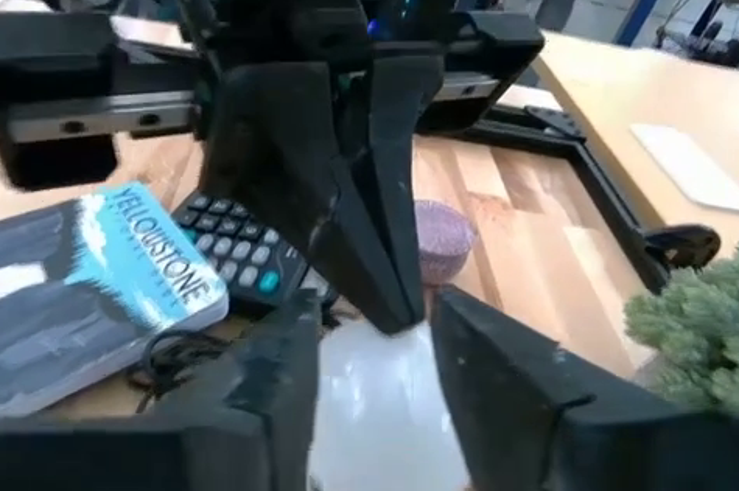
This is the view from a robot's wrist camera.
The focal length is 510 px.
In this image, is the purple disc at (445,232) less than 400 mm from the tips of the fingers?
Yes.
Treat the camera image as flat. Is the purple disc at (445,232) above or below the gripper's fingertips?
Above.
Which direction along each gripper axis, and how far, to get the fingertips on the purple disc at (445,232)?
Right 77 mm, then down 74 mm, then forward 255 mm.
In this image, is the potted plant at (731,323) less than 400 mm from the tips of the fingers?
Yes.
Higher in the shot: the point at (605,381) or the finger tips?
The finger tips.
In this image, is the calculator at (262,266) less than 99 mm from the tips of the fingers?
No.
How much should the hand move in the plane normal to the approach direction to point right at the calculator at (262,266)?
Left 54 mm, then down 81 mm.
